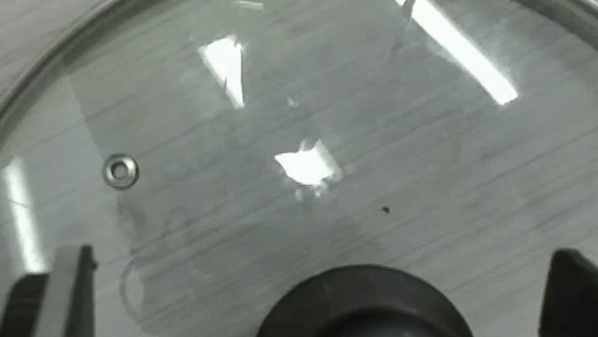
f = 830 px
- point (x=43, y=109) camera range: 242 millimetres
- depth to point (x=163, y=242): 248 millimetres
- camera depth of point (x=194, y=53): 249 millimetres
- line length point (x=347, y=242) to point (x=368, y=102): 43 millimetres
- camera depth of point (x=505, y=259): 262 millimetres
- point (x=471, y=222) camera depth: 260 millimetres
